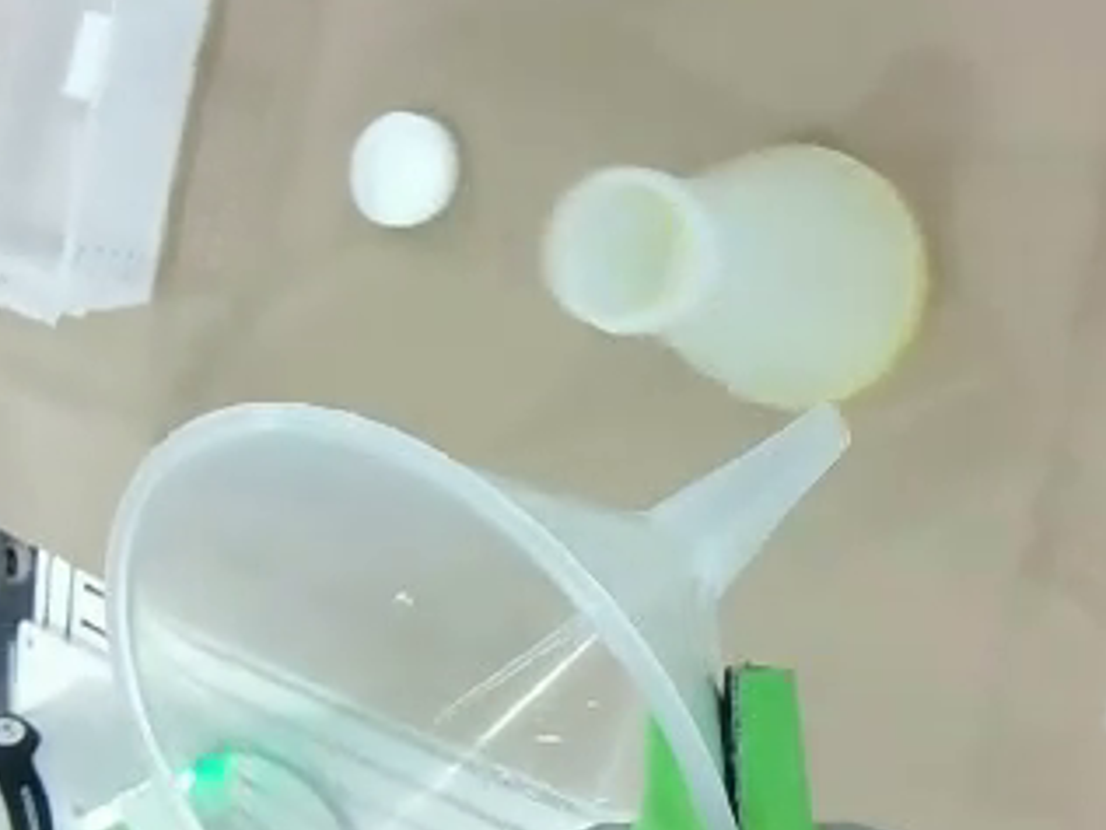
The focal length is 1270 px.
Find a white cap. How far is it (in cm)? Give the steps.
Location: (404, 155)
Opposite edges: (404, 113), (404, 225)
Size in pixels = 225 - 113 = 112 px
Actual size ~ 5.4 cm
Distance = focal length * actual size / size in pixels = 1270 * 5.4 / 112 = 61.2 cm
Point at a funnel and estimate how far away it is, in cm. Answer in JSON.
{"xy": [397, 663], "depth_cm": 17.0}
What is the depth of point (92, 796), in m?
0.785
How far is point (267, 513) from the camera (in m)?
0.155
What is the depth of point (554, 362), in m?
0.560
